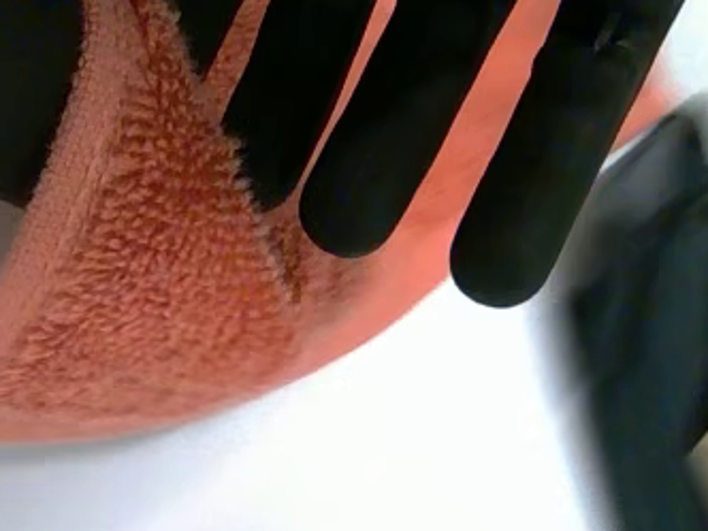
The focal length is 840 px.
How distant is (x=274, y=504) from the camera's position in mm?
197

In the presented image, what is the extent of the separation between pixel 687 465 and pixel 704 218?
0.075 metres

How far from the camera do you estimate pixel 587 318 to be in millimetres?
307

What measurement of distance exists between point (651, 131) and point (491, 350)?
7.24 inches

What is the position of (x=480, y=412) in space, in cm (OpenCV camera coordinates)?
(3.8, 4.5, 26.4)

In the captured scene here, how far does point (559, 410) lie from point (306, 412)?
118 millimetres

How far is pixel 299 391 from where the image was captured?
0.212 m

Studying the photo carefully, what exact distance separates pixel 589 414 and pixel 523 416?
3.2 centimetres

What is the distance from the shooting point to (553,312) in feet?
1.010

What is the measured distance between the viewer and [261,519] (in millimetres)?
193

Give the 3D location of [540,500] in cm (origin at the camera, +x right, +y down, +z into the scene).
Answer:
(5.8, 7.4, 27.5)

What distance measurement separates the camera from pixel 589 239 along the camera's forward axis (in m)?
0.337

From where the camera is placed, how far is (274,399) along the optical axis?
0.205m

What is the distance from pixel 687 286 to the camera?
0.258 meters

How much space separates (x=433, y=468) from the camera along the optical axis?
0.793ft

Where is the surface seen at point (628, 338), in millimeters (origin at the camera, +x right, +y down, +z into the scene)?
(81, 22, 265)

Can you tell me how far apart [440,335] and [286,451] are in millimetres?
73
